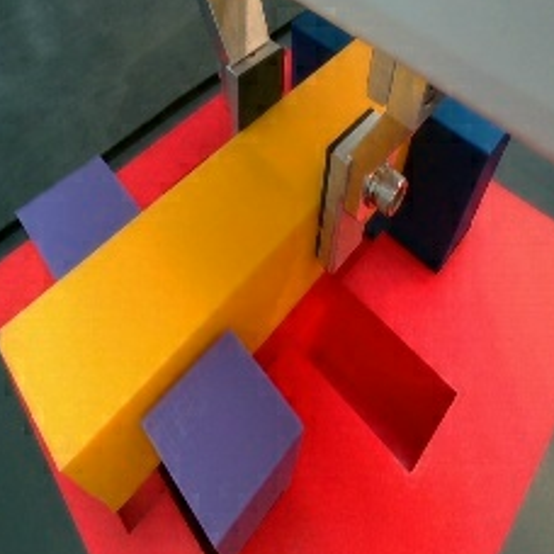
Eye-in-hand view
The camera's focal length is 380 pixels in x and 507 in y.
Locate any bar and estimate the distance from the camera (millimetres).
(185, 285), 104 mm
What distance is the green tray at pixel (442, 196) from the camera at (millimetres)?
Not in view
